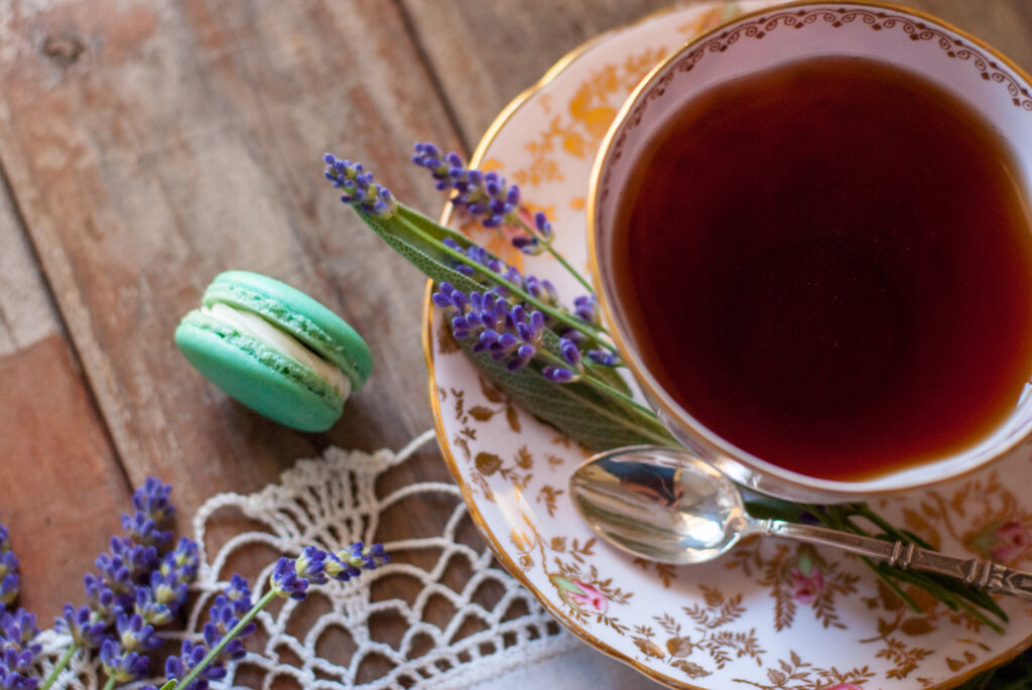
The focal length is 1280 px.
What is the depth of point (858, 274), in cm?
27.2
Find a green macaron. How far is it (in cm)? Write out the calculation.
Location: (274, 351)
Edge pixels: (195, 309), (355, 390)
Size in the image = sqrt((355 - 195)^2 + (390 - 309)^2) = 179 px
True size ≈ 4.1 cm
Distance from the camera = focal length * true size / size in the image = 1280 * 4.1 / 179 = 29.3 cm
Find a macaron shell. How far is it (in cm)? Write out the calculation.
Location: (296, 317)
Edge pixels: (216, 276), (371, 363)
Size in the image = sqrt((371 - 216)^2 + (363 - 276)^2) = 178 px
True size ≈ 4.1 cm
Distance from the camera = focal length * true size / size in the image = 1280 * 4.1 / 178 = 29.5 cm
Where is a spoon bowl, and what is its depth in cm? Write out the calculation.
Location: (660, 504)
Edge pixels: (569, 480), (749, 528)
Size in the image = sqrt((749 - 569)^2 + (528 - 480)^2) = 186 px
True size ≈ 4.1 cm
Distance from the camera = focal length * true size / size in the image = 1280 * 4.1 / 186 = 28.2 cm
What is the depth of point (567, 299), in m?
0.29
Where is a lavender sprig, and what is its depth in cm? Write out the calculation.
Location: (490, 201)
Edge pixels: (416, 145), (590, 284)
Size in the image = sqrt((590 - 416)^2 + (284 - 145)^2) = 223 px
True size ≈ 5.0 cm
Distance from the camera = focal length * true size / size in the image = 1280 * 5.0 / 223 = 28.7 cm
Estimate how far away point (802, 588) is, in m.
0.28
